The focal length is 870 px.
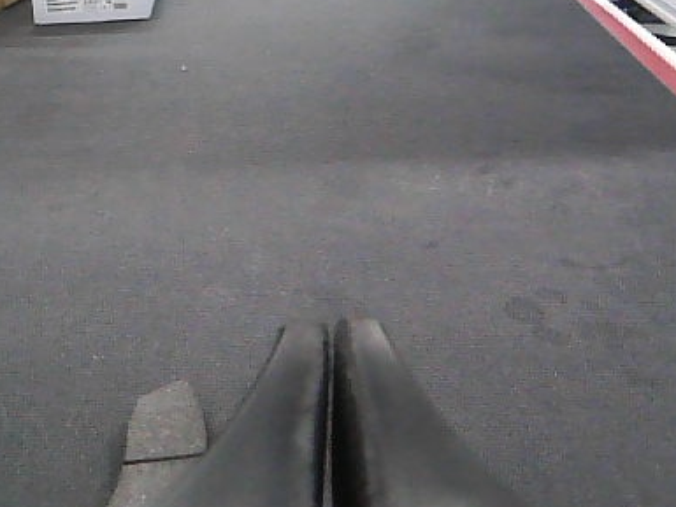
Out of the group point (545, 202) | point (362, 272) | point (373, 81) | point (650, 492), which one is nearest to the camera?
point (650, 492)

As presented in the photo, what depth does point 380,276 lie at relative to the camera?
1.635 ft

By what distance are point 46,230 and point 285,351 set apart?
1.583 feet

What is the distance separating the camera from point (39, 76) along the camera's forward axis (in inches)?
33.98

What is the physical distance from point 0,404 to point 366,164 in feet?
1.062

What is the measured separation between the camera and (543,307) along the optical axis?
1.531ft

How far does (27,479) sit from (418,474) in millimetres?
320

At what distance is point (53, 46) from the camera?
0.963 m

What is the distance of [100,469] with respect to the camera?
37.0 cm

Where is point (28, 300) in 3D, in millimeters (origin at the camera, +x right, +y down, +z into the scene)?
(-171, 26, 485)

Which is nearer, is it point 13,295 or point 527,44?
point 13,295

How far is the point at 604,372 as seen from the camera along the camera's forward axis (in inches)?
16.50

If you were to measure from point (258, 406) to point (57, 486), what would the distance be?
0.293 m

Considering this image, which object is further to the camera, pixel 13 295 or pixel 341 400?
pixel 13 295

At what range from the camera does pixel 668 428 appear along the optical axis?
1.265ft

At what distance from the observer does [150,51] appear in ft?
3.056

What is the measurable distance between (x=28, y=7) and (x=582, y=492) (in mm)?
1024

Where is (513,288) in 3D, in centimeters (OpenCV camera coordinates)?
(9.7, 1.9, 48.5)

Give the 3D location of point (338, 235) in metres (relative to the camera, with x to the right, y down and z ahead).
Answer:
(0.000, -0.011, 0.541)

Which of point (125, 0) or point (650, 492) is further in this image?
point (125, 0)

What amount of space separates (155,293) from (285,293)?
73 millimetres

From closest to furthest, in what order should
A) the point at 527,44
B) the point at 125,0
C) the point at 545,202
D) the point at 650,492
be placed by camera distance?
1. the point at 650,492
2. the point at 545,202
3. the point at 527,44
4. the point at 125,0

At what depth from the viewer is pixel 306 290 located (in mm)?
487
